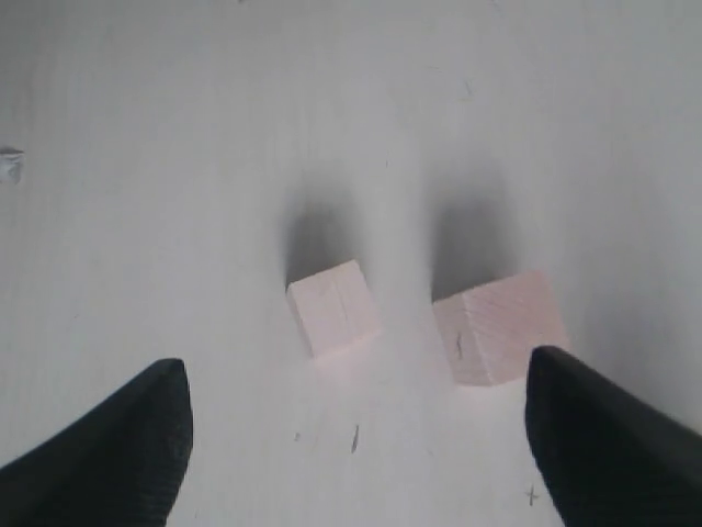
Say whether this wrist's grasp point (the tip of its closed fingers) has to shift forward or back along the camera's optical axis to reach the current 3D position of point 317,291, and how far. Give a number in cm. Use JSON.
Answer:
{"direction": "forward", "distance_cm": 15.9}

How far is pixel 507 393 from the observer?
0.321 m

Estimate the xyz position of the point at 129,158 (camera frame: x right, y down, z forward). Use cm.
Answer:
(-12.9, -5.0, 32.1)

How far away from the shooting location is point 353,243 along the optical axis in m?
0.329

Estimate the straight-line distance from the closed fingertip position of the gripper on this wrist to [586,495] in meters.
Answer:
0.048

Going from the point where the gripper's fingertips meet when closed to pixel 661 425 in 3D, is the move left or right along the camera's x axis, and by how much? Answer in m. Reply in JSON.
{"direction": "right", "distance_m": 0.046}

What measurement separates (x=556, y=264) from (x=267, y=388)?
0.641 ft

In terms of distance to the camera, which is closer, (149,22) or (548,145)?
(149,22)

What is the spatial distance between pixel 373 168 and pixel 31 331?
0.701 feet

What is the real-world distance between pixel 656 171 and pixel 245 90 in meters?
0.282

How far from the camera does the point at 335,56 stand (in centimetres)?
35.8

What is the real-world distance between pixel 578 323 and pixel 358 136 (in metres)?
0.181

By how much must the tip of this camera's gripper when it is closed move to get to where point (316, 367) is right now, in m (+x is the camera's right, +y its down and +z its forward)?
(-0.020, 0.037, 0.188)

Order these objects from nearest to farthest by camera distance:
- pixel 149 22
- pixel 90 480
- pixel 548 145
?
pixel 90 480
pixel 149 22
pixel 548 145

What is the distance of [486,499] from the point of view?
0.305 meters

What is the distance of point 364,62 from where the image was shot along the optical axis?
14.17 inches

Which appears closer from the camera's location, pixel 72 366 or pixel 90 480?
pixel 90 480

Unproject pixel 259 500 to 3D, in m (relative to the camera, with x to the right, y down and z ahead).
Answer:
(-0.048, 0.136, 0.288)

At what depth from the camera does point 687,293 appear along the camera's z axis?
13.97 inches

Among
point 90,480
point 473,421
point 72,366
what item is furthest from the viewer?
point 473,421

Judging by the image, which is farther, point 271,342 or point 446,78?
point 446,78

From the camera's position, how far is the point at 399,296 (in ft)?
1.067

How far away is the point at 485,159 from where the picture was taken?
0.356 metres

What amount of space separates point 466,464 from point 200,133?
249 millimetres

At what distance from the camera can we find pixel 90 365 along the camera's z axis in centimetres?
29.1

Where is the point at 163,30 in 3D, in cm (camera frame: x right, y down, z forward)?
(-11.7, -13.4, 34.3)

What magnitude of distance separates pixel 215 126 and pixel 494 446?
251 millimetres
